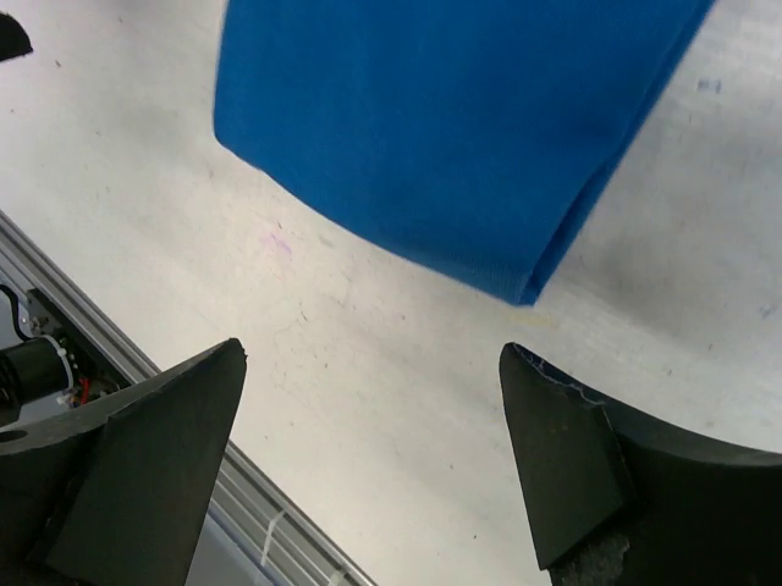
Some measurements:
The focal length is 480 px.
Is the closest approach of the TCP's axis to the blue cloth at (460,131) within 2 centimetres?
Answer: no
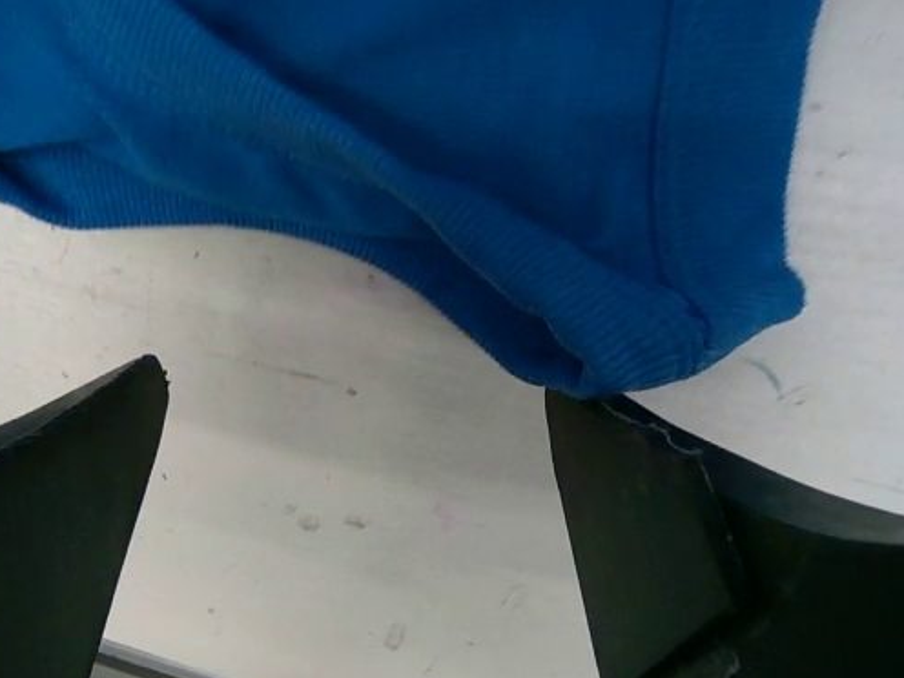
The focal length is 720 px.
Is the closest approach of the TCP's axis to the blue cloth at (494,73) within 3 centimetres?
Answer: no
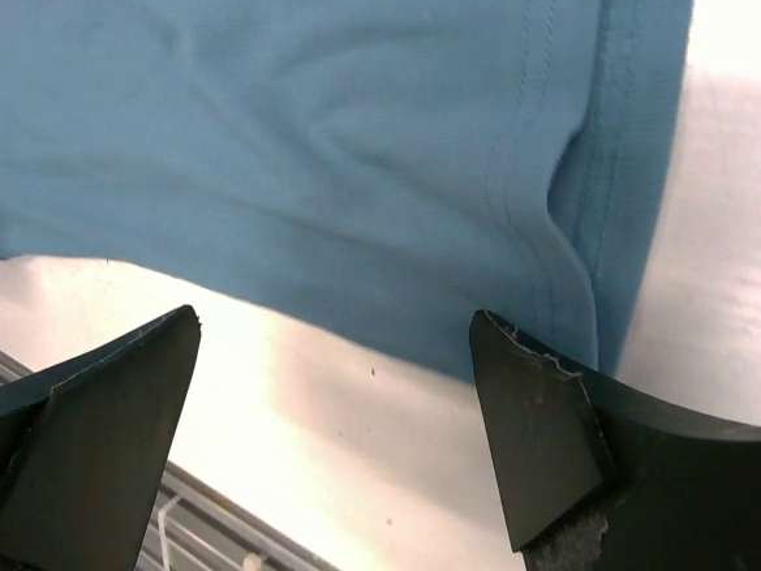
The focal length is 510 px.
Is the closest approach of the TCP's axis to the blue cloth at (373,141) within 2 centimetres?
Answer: no
